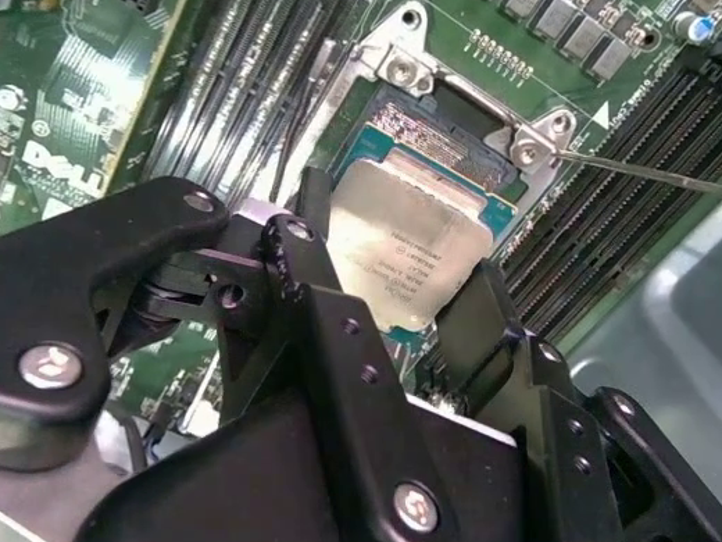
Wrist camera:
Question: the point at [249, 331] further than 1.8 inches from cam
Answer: Yes.

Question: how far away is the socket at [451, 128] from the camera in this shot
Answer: 17.0 centimeters.

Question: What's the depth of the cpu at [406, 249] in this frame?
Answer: 14.8 centimeters.

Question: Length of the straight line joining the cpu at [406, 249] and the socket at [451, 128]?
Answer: 4.7 centimeters.

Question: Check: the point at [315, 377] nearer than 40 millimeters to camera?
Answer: No.

